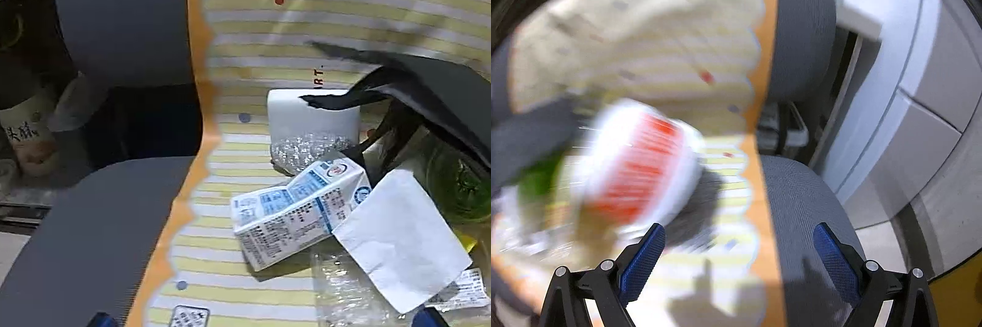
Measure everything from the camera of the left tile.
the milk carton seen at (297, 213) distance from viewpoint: 26.0 centimetres
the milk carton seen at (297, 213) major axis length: 10.6 centimetres
